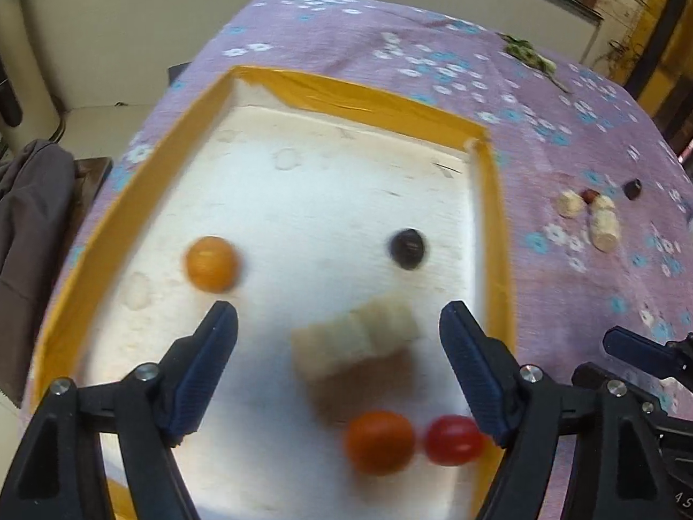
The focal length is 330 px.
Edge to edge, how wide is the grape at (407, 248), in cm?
It's about 2.5 centimetres across.
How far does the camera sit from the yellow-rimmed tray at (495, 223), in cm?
20.4 centimetres or so.
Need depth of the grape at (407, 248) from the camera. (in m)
That's 0.200 metres.
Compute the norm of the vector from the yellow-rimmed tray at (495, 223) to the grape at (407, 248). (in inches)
Best guess: 2.6 inches.
